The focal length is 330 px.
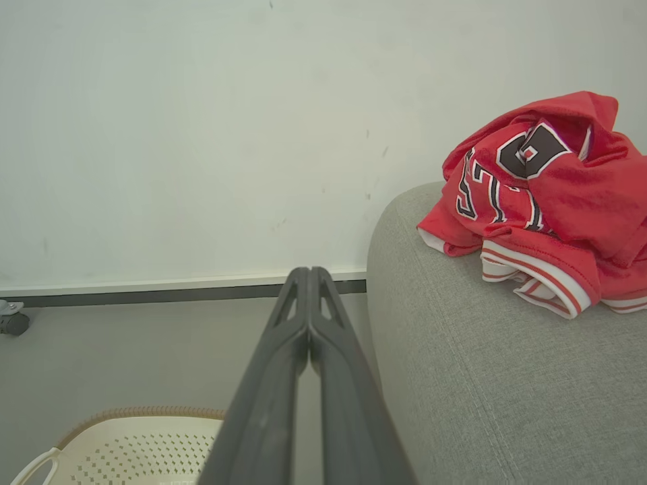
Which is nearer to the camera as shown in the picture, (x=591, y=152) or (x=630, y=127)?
(x=591, y=152)

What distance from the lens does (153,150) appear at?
64.2 cm

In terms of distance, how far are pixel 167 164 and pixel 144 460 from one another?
1.697ft

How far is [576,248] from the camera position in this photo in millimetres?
234

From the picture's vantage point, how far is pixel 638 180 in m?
0.22

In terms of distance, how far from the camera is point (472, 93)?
582 mm

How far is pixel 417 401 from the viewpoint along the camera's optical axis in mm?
287

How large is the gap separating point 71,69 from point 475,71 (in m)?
0.70

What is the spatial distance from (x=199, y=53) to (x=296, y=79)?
0.17 m

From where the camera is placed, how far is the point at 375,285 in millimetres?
489

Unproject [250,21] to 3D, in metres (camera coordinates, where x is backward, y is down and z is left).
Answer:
(-0.539, -0.352, 0.117)

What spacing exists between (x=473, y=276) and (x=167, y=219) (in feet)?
2.08

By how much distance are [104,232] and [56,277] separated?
0.22m

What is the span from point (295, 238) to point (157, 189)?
303 millimetres

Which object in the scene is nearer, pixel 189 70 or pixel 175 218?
pixel 189 70

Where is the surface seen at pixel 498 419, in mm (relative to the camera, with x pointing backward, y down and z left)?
(-212, 120, -119)

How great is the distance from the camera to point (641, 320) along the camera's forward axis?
0.23 meters

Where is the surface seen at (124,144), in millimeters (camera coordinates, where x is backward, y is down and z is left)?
(-637, -190, 385)

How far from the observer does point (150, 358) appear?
684mm

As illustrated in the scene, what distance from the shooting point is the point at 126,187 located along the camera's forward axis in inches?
26.76

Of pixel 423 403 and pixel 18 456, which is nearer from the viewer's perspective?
pixel 423 403
